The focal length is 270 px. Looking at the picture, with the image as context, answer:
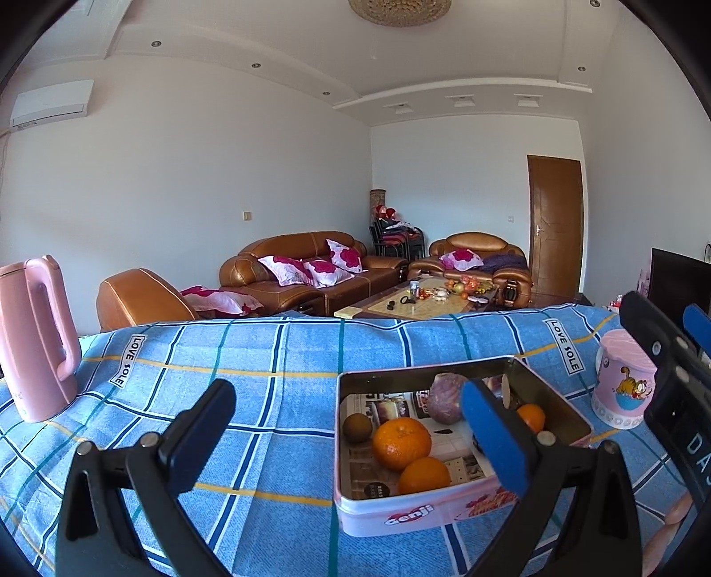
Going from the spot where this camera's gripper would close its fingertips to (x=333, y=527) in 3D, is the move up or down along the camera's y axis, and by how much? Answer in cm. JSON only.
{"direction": "down", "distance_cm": 12.0}

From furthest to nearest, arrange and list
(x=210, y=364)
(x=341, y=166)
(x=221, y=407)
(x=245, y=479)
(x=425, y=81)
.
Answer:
1. (x=341, y=166)
2. (x=425, y=81)
3. (x=210, y=364)
4. (x=245, y=479)
5. (x=221, y=407)

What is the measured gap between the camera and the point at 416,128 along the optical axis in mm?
3756

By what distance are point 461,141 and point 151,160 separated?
412.8 cm

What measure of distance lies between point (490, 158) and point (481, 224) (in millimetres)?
1084

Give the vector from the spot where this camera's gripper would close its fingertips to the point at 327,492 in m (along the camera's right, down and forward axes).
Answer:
(-0.015, 0.111, 0.041)

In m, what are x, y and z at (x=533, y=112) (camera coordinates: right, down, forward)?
(2.795, -2.865, 2.581)

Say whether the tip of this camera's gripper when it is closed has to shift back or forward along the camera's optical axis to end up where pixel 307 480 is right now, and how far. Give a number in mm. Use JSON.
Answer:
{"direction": "forward", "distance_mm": 51}

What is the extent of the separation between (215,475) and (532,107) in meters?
4.623

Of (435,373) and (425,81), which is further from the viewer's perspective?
(425,81)

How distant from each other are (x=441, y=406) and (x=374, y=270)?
9.856 ft

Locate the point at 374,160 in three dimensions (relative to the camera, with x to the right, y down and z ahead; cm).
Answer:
(47.2, -250.6, 426.3)

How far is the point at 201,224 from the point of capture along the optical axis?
2171 millimetres

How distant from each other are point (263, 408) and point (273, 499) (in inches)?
4.74

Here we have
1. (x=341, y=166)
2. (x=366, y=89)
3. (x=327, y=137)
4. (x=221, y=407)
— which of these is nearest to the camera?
(x=221, y=407)

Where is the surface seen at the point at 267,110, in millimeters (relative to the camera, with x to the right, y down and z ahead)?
(-929, -2231, 2464)

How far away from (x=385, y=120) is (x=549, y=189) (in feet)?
9.444

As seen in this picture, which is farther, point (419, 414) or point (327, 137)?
point (327, 137)

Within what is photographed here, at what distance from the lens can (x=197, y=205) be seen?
2085mm

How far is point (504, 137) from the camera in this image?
307.1 cm

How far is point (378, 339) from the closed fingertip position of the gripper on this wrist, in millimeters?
200

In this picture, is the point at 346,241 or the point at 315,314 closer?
the point at 315,314

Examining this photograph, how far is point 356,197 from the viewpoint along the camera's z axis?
159.84 inches

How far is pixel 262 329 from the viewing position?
1.137ft

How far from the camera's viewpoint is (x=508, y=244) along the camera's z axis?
10.478ft

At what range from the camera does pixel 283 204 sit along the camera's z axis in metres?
2.934

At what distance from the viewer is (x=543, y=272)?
3.305 meters
